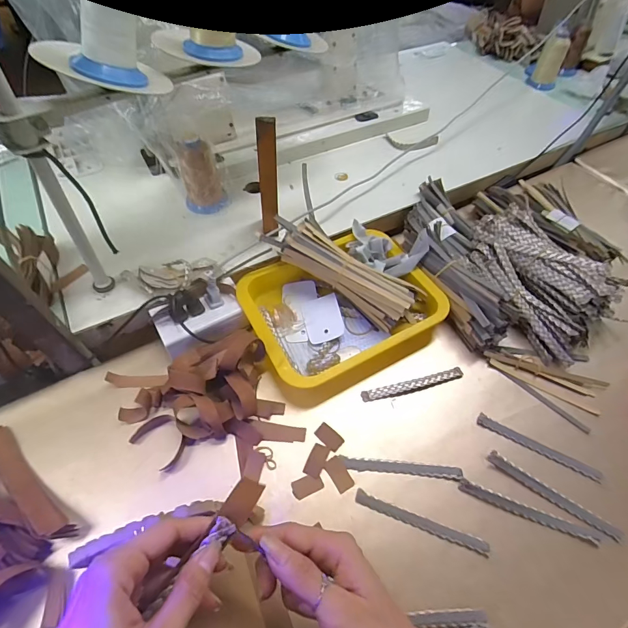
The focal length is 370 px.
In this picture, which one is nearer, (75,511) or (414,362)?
(75,511)

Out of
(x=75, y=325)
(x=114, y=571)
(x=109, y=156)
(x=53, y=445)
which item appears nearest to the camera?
(x=114, y=571)

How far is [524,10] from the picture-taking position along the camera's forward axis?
1048 mm

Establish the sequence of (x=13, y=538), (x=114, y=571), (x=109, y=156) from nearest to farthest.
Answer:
(x=114, y=571)
(x=13, y=538)
(x=109, y=156)

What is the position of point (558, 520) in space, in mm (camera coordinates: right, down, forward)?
(260, 220, 395)

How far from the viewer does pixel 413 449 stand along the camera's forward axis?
437 mm

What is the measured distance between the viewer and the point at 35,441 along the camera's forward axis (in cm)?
43.1

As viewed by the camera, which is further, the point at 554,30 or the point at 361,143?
the point at 554,30

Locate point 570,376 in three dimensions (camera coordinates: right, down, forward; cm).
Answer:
(34.2, 8.3, 49.4)

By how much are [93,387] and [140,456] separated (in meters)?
0.11

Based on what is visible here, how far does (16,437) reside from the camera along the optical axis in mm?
431

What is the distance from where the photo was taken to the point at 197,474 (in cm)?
42.2

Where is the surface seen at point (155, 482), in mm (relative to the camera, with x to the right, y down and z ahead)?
(-177, 188, 415)

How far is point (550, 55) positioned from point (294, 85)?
2.053 feet

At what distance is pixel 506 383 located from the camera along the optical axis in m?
0.49

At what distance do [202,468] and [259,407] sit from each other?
3.63 inches

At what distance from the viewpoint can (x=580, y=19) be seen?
910 mm

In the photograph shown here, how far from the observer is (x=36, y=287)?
0.47 m

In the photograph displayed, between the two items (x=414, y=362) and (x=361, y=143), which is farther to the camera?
(x=361, y=143)

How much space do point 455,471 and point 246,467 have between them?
0.24 m

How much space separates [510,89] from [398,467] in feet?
3.16

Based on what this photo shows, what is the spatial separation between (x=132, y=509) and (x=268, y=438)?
0.16 metres

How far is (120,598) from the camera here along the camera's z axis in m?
0.20
